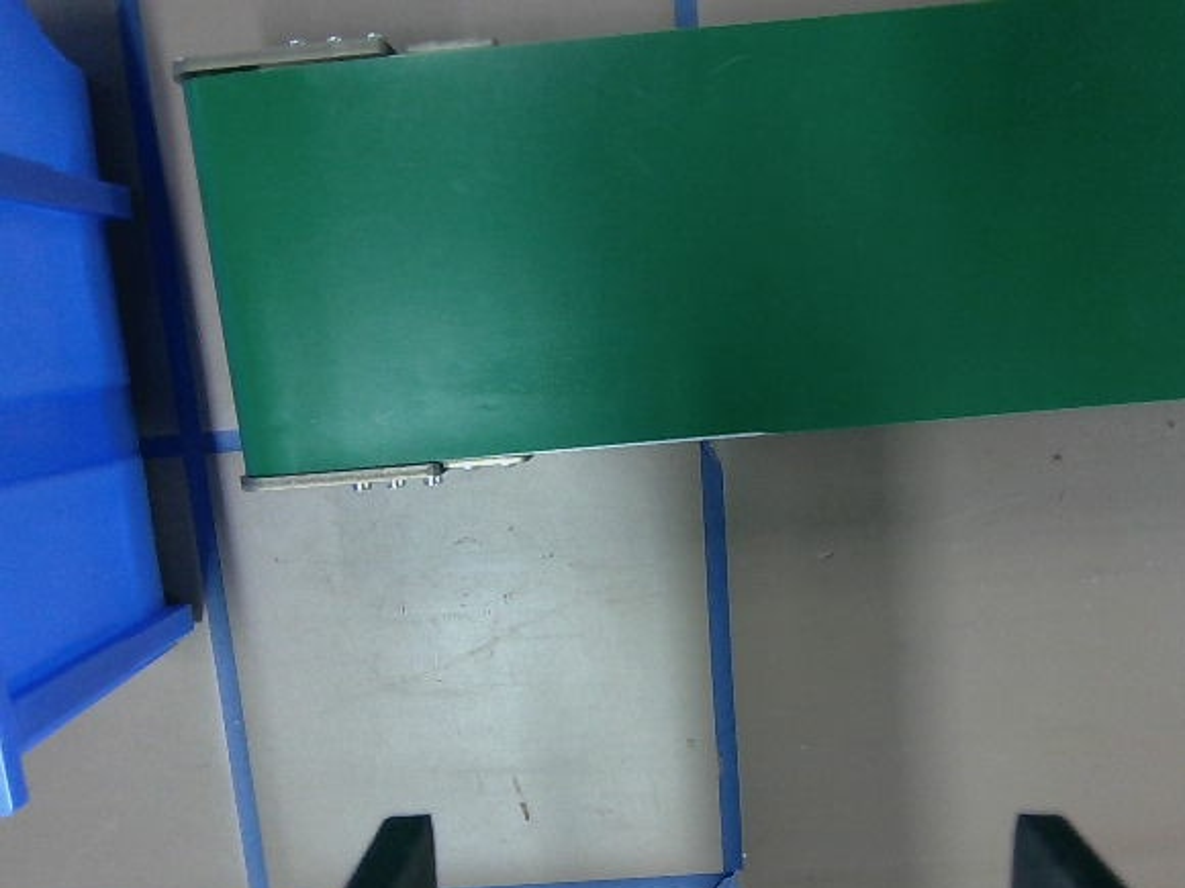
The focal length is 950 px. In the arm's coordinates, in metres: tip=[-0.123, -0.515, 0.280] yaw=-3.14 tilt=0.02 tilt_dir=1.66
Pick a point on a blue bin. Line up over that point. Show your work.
Blue bin: pixel (84, 613)
Where the gripper would land: (689, 537)
Offset right in the picture ~ -0.247 m
Offset up in the picture ~ -0.015 m
Picture right, in the arm's axes = (cos(yaw), sin(yaw)) = (cos(-3.14), sin(-3.14)) = (-1.000, -0.002)
Picture up, in the arm's axes = (-sin(yaw), cos(yaw)) = (0.002, -1.000)
Move = offset right * picture right + offset up * picture up = -0.247 * (-1.000, -0.002) + (-0.015) * (0.002, -1.000) = (0.247, 0.015) m
New position = tip + move = (-0.123, -0.515) + (0.247, 0.015) = (0.124, -0.500) m
Length of the move = sqrt(0.247**2 + 0.015**2) = 0.247 m
Already lined up (within 0.02 m)? 0.247 >= 0.02, so no
